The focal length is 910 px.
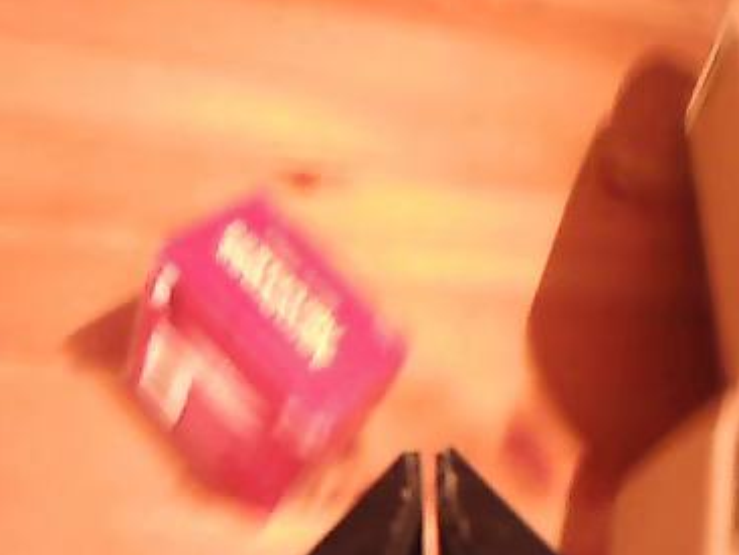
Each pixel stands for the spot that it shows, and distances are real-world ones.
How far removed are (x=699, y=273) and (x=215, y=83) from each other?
22.1 centimetres

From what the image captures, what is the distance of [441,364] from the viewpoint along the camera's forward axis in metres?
0.33

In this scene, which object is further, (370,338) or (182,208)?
(182,208)

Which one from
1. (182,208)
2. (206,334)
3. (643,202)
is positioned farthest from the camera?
(643,202)

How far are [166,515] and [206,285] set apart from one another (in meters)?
0.08

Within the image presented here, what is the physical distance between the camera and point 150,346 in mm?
266

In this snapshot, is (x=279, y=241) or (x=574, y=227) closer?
(x=279, y=241)

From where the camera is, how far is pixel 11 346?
11.24 inches

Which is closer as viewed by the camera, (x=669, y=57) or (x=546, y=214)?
(x=546, y=214)

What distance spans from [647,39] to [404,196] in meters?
0.20

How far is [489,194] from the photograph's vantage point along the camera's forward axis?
1.252 ft

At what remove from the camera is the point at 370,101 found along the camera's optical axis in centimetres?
39.1

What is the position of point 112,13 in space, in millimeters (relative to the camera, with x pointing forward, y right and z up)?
(377, -105, 108)

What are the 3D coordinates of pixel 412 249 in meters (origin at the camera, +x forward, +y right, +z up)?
(0.353, 0.017, 0.011)

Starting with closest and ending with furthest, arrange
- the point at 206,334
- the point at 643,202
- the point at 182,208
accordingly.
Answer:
the point at 206,334 < the point at 182,208 < the point at 643,202

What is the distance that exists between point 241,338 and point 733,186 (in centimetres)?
19.9

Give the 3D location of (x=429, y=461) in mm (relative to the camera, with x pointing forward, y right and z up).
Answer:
(305, 20, -62)

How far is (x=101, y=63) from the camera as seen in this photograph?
0.36m

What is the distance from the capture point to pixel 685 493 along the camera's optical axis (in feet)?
0.89

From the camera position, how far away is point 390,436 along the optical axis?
1.004ft

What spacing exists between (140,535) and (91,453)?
29mm

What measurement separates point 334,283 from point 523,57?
0.23 meters

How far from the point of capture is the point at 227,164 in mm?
350
